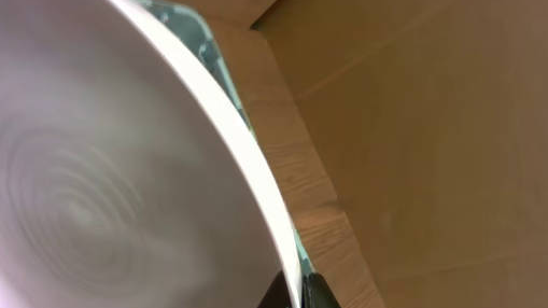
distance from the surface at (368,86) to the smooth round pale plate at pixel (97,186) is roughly 53.1 centimeters
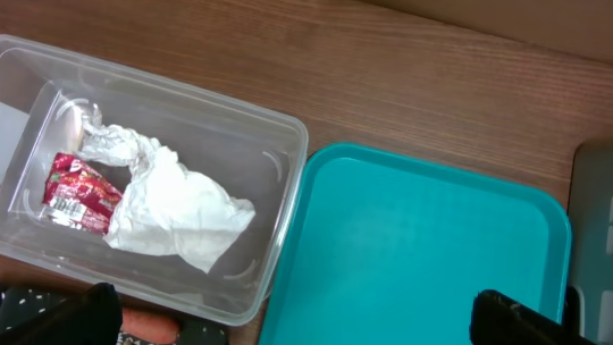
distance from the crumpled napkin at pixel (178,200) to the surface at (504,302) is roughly 33.5 centimeters
